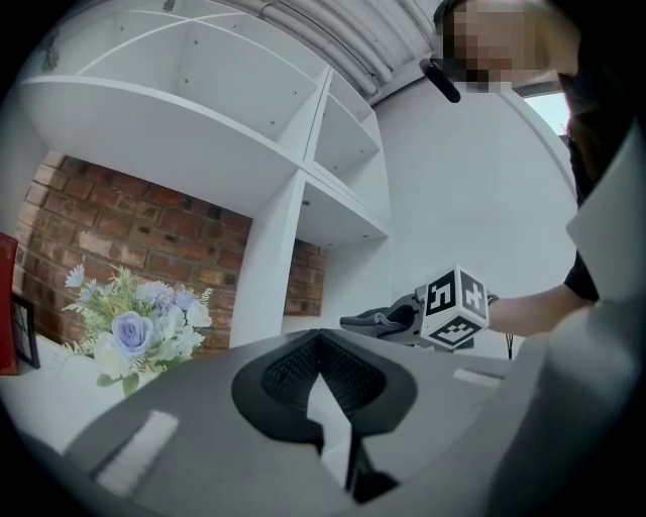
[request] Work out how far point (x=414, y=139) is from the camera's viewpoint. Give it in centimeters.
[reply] ~77.1 cm
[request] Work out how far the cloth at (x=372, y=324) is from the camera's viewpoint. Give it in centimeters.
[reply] ~26.5 cm
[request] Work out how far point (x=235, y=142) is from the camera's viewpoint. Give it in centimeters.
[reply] ~16.0 cm
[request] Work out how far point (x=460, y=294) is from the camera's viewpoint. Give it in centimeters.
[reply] ~13.3 cm
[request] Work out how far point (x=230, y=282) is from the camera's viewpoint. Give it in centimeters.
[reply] ~39.2 cm
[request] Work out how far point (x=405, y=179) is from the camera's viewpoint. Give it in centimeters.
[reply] ~77.3 cm
